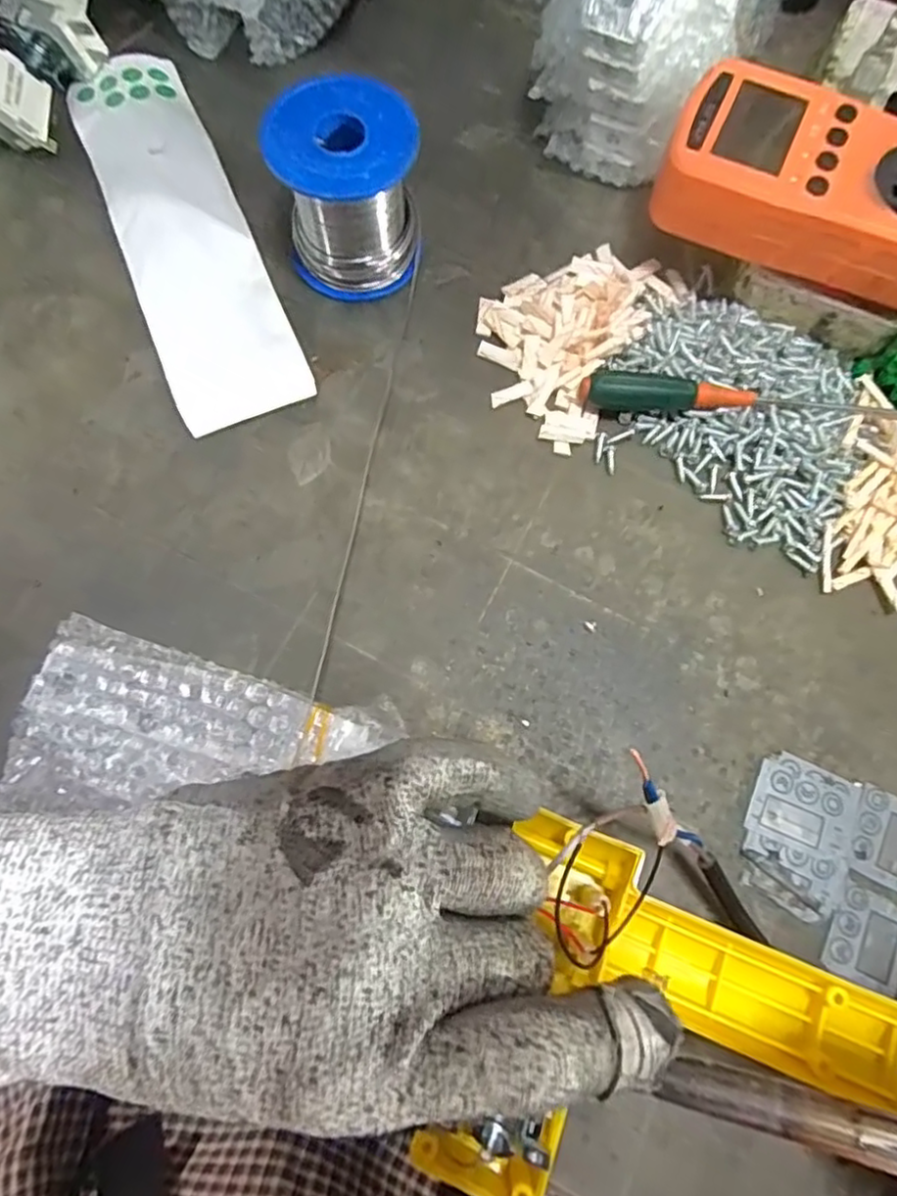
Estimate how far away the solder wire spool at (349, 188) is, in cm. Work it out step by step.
Edge pixels: (344, 73), (344, 301)
Actual size ~ 10.3 cm
Size in pixels = 301 - 73 = 228 px
Focal length ~ 630 px
Depth = focal length * actual size / size in pixels = 630 * 10.3 / 228 = 28.5 cm
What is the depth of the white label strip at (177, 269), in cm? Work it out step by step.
Edge pixels: (104, 65), (257, 416)
Actual size ~ 18.8 cm
Size in pixels = sqrt((257 - 104)**2 + (416 - 65)**2) = 383 px
Depth = focal length * actual size / size in pixels = 630 * 18.8 / 383 = 30.9 cm
